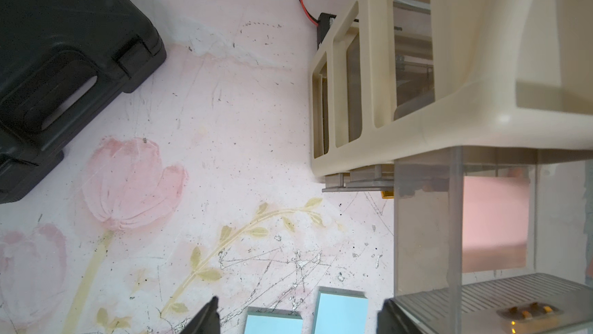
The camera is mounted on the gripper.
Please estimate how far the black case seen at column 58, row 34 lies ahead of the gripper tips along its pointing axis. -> About 19.0 centimetres, forward only.
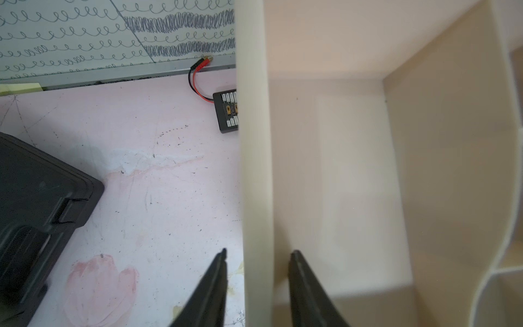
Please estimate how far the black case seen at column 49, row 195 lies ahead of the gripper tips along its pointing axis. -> About 13.3 centimetres, forward only.
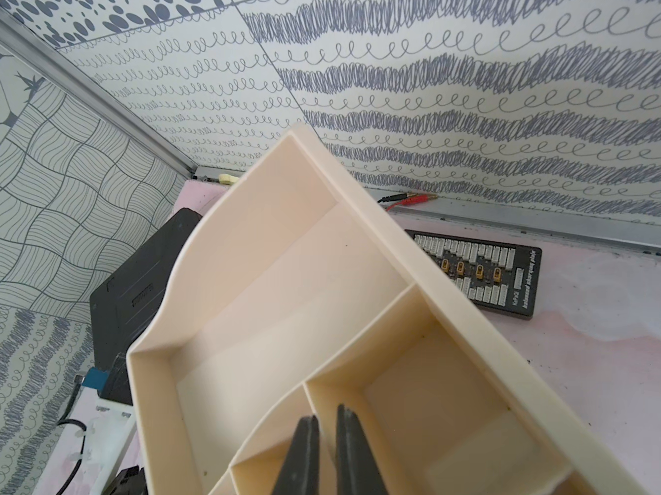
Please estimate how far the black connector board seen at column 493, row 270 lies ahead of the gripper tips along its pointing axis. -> About 23.4 centimetres, forward only.
